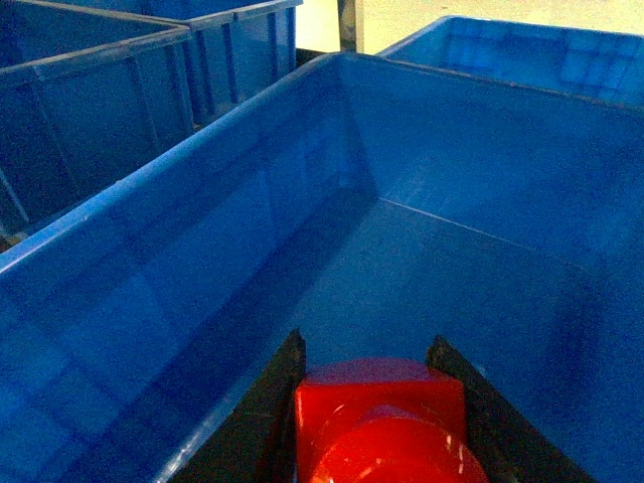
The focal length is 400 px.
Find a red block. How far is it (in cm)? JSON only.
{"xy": [380, 420], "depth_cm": 6.8}
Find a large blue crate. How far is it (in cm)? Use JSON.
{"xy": [380, 205], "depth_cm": 47.7}
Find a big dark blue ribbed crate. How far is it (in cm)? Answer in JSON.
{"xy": [95, 98], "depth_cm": 49.0}
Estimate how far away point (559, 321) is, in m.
0.36
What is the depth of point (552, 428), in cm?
29.5
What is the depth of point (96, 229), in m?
0.23
